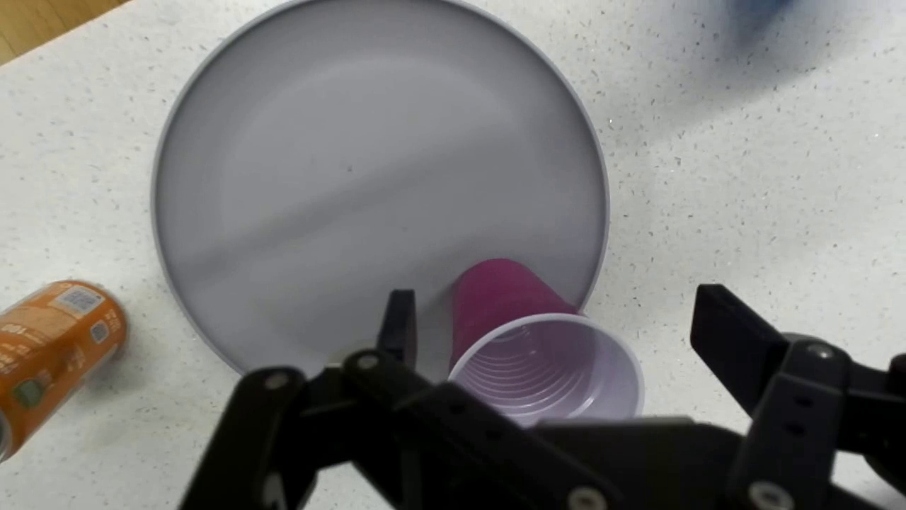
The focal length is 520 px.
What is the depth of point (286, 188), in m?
0.300
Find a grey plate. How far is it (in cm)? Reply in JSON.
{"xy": [379, 154], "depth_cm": 30.0}
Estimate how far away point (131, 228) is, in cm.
30.0
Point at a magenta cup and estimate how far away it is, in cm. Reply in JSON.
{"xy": [539, 362], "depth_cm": 30.6}
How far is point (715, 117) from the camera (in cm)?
31.4
